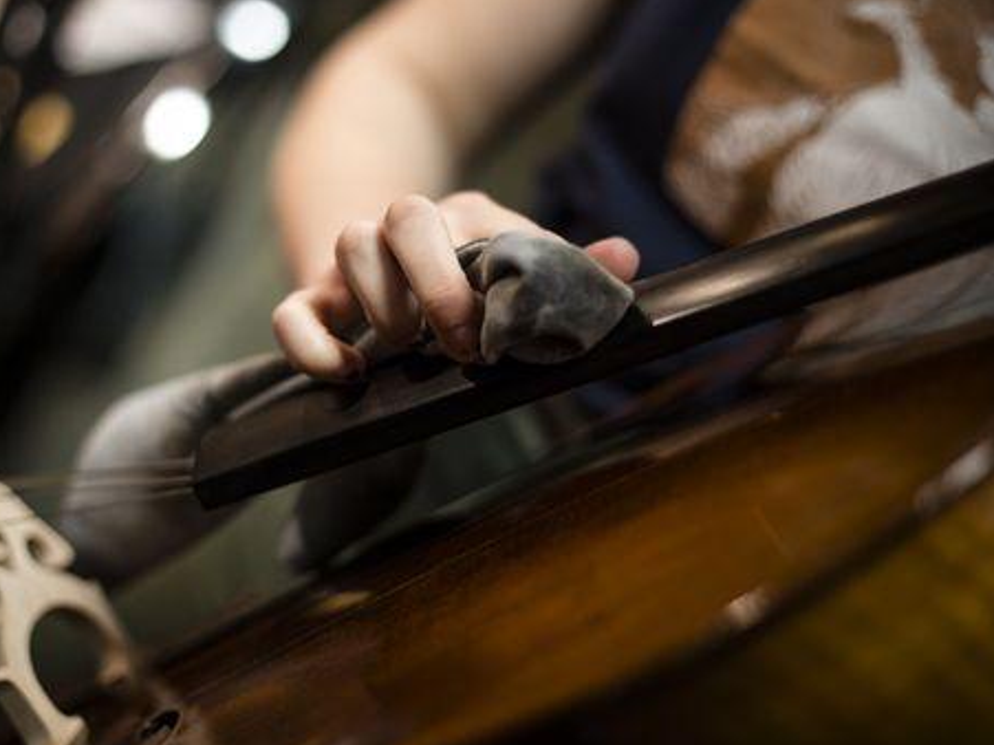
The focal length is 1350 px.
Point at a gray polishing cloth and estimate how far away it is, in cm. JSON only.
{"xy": [351, 497], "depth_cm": 42.7}
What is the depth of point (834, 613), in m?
0.280
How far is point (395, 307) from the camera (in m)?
0.361
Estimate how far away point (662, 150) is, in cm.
53.1
